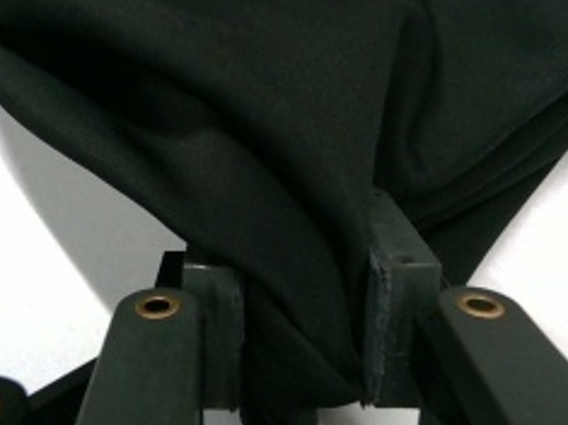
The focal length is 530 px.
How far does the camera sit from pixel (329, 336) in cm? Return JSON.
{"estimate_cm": 8.3}
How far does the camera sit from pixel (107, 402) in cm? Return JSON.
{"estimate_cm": 5.3}
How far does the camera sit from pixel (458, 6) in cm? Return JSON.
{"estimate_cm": 14.5}
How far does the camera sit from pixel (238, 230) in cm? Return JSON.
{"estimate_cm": 7.9}
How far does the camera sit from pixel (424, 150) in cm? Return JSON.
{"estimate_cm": 11.3}
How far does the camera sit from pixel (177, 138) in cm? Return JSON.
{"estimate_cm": 8.8}
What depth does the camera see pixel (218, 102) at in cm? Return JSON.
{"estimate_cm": 8.4}
